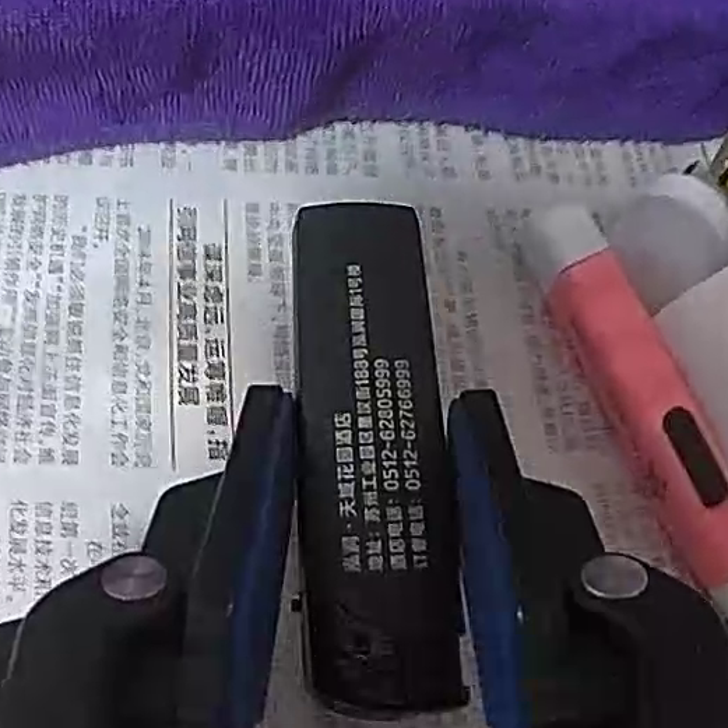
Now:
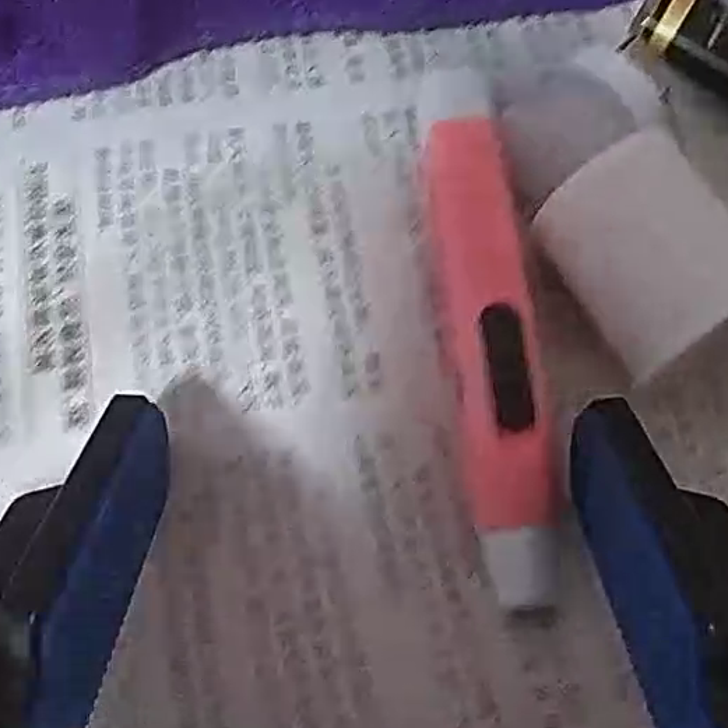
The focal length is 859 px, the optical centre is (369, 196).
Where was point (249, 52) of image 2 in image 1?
[389, 133]
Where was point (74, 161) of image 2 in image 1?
[225, 209]
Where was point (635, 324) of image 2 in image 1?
[723, 421]
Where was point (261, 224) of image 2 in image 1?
hidden
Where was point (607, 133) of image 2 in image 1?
[702, 256]
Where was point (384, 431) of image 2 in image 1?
hidden
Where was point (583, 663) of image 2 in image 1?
hidden
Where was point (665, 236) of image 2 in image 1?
out of view
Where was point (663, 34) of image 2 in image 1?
out of view
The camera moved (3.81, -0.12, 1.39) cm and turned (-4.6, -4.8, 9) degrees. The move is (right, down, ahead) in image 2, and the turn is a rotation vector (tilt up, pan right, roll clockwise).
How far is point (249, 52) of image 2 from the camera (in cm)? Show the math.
In image 1: (389, 133)
Lens distortion: small
With the camera's turn undone = (389, 133) rotated by (4.6, 4.8, -9) degrees = (446, 55)
Shift in x = 446 - 249 = 197 px
Pixels from centre = 446 - 369 = 77 px
Depth = (focal length · move right - pixels from centre · move ahead) / shift = (859 · 3.81 - 77 · 1.39) / 197 = (3272.79 - 107.03) / 197 = 3165.76 / 197 = 16.1 cm
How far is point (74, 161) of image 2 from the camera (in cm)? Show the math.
In image 1: (225, 209)
Lens distortion: too large to triangulate
Depth by eye ≈ 14.6 cm
